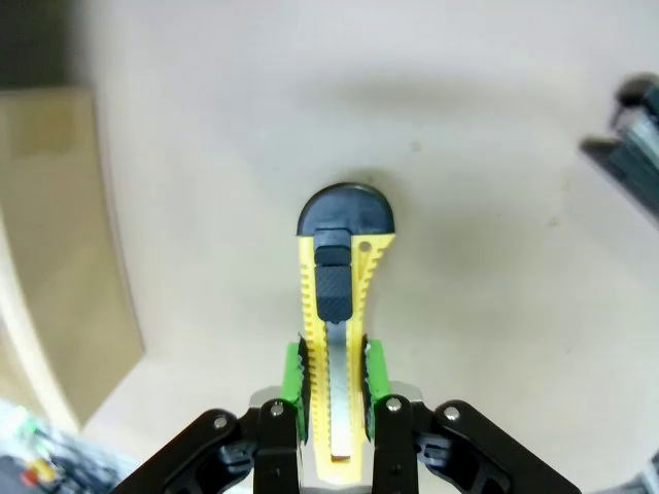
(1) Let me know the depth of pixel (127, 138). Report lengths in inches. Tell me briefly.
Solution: Close to 7.0 in.
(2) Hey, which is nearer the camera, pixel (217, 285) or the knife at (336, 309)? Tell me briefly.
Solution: I'd say the knife at (336, 309).
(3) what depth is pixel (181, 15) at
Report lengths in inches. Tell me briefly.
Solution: About 5.8 in.
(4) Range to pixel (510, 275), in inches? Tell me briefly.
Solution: Estimated at 7.2 in.
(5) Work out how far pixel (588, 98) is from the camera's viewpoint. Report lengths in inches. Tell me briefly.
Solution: The depth is 5.5 in.
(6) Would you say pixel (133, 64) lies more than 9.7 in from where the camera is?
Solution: No
